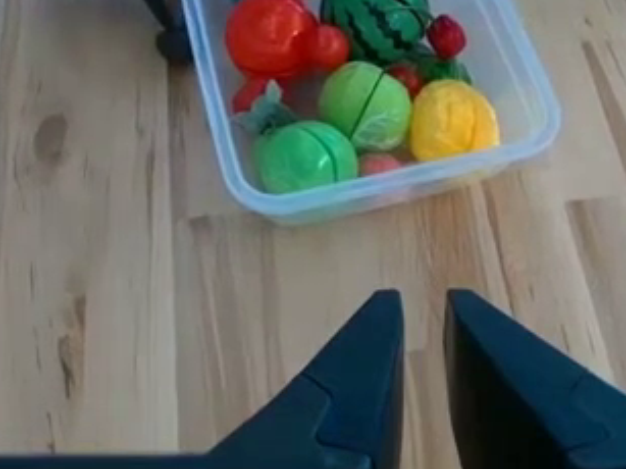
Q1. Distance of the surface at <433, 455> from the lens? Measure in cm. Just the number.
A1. 33.2

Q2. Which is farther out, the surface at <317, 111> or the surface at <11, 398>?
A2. surface at <317, 111>

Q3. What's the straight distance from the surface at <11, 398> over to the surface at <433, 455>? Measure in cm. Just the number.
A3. 21.4

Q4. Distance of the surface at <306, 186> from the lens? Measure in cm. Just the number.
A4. 35.4

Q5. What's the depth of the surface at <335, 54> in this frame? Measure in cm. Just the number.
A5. 37.3

